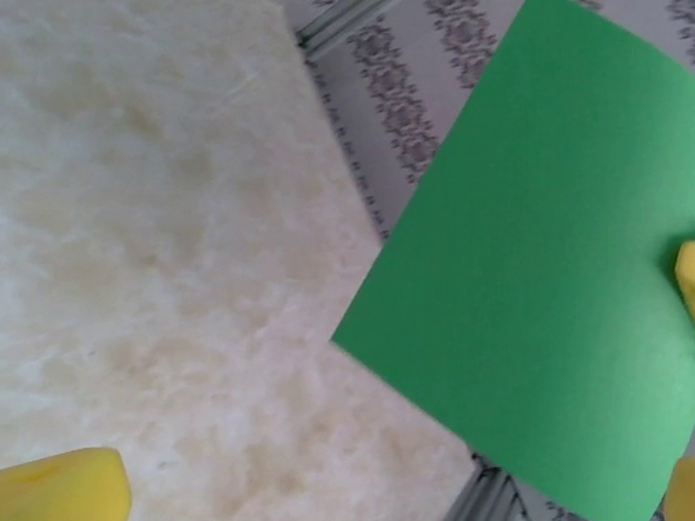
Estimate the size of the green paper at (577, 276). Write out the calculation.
Actual span ≈ 16.9 cm
Edge pixels: (478, 451), (692, 75)
Apparent span = sqrt((692 - 478)^2 + (451 - 75)^2) = 433 px
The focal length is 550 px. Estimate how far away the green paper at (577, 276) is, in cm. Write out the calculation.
Depth = focal length * actual span / apparent span = 550 * 16.9 / 433 = 21.5 cm
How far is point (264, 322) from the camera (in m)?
0.497
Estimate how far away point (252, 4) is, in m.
0.697
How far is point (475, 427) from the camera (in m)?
0.193
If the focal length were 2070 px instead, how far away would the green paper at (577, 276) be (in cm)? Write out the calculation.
Depth = focal length * actual span / apparent span = 2070 * 16.9 / 433 = 80.8 cm
